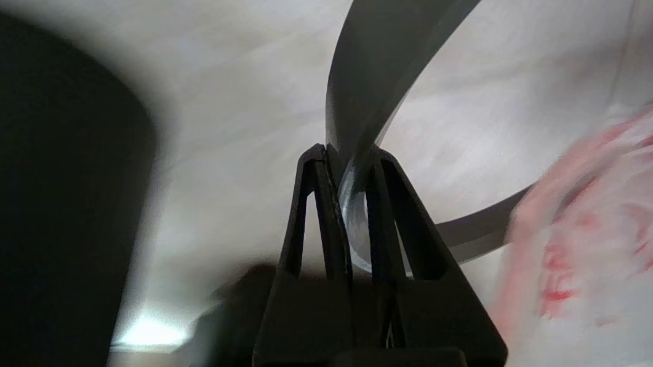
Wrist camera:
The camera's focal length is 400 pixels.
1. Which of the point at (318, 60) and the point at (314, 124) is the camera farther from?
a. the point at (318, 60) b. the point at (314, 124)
b. the point at (314, 124)
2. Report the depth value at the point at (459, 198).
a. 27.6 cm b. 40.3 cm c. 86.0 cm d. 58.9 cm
b. 40.3 cm
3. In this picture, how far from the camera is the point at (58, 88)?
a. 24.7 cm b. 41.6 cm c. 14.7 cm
a. 24.7 cm
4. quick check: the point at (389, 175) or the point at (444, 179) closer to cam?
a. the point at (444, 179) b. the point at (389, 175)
b. the point at (389, 175)
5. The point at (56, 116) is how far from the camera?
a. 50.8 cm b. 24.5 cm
b. 24.5 cm
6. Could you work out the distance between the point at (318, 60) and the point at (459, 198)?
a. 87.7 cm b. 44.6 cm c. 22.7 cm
c. 22.7 cm
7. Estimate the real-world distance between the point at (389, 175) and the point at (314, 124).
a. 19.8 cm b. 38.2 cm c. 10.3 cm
a. 19.8 cm
